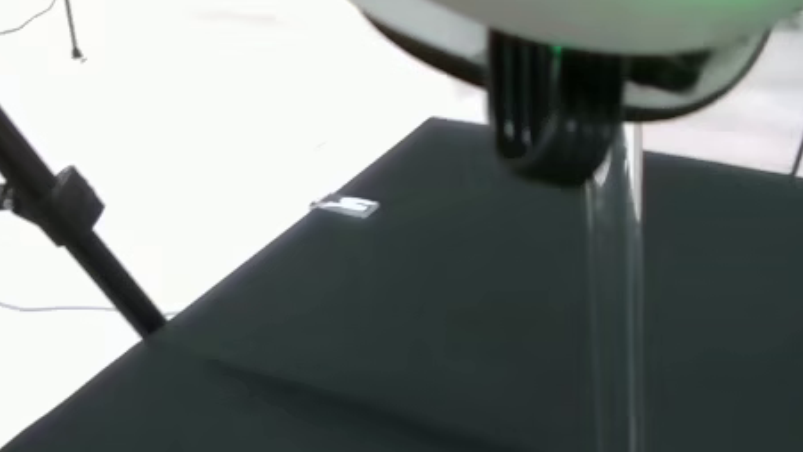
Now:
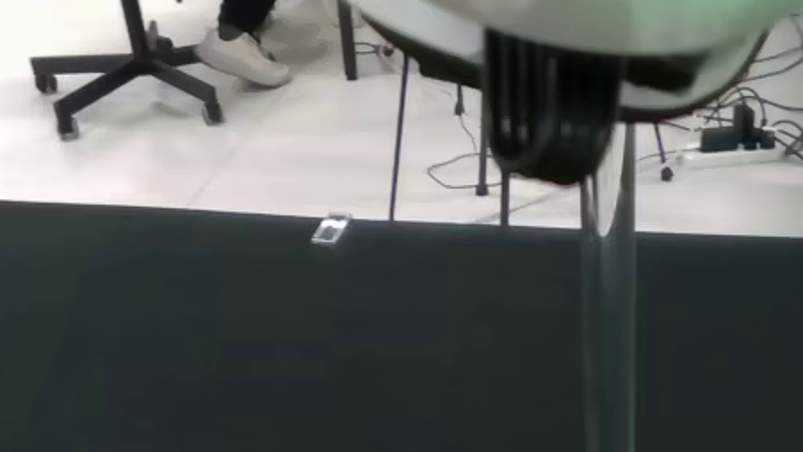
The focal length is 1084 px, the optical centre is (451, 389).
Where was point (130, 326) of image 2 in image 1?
[656, 285]
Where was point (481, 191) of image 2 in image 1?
out of view
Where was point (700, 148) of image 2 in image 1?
out of view
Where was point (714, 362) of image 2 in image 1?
out of view
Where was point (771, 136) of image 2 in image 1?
out of view
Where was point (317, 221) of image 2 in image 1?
out of view
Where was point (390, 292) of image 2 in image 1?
out of view
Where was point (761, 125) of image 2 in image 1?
out of view
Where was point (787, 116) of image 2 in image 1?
out of view
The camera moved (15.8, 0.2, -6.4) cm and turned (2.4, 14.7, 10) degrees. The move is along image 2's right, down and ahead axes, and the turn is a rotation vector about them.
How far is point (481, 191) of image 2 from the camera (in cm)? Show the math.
Same point in image 1: out of view, so can't triangulate
Depth by eye ≈ 252.5 cm
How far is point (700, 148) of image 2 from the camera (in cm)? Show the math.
Same point in image 1: out of view, so can't triangulate
Depth by eye ≈ 267.8 cm
